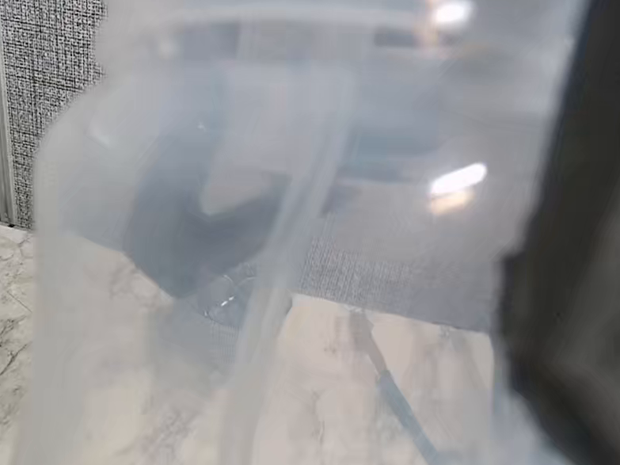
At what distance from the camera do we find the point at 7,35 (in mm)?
635

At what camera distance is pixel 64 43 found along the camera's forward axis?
632 mm

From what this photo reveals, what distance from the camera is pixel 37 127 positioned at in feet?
2.20

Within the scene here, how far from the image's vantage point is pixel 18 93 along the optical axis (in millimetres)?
659

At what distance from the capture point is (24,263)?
56.4 centimetres

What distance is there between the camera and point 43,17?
2.045 ft
